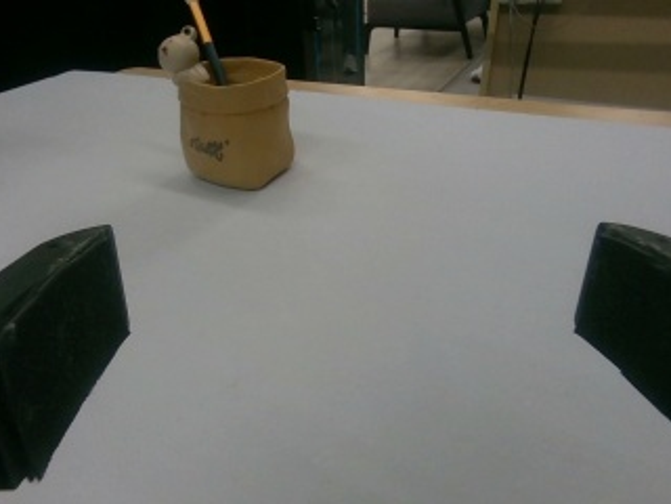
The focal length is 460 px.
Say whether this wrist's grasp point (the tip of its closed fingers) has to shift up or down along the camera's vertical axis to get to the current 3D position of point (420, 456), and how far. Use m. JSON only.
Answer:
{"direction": "down", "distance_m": 0.067}

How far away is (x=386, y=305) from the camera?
0.23 m

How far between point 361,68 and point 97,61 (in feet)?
4.08

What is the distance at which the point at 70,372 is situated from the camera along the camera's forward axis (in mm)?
69

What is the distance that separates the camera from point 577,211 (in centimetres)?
28.7

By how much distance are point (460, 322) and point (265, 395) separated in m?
0.10

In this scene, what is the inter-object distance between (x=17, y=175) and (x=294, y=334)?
32.4 centimetres

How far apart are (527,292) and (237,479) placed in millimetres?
159

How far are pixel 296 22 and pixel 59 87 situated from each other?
1.09m

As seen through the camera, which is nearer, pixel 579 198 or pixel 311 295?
pixel 311 295

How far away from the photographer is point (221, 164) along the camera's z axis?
32.3 cm

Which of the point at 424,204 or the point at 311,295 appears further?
the point at 424,204

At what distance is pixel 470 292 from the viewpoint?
0.23 m

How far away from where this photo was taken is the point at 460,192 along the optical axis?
1.038 ft

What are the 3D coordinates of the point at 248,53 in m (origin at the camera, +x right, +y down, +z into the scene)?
(-0.289, -0.658, 1.498)

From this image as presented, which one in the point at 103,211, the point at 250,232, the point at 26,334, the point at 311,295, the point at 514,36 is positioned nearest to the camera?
the point at 26,334

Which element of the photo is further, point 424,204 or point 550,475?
point 424,204

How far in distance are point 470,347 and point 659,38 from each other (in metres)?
1.50

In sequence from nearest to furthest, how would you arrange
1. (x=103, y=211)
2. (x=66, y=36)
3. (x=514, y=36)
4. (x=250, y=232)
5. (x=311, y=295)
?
(x=311, y=295)
(x=250, y=232)
(x=103, y=211)
(x=66, y=36)
(x=514, y=36)

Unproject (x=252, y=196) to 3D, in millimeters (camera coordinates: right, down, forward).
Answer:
(-60, -40, 328)

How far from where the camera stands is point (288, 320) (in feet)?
0.73

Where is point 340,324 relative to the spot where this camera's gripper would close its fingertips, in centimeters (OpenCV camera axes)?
(-0.2, 2.8, 10.7)

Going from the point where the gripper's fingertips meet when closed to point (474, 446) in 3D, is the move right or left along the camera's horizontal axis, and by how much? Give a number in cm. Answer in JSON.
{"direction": "right", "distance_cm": 4.6}

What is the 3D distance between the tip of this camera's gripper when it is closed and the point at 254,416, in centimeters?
9.7

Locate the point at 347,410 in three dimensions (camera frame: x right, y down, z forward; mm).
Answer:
(5, 63, 181)

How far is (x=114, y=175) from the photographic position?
0.37 metres

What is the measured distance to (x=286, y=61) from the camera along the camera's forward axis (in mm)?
1576
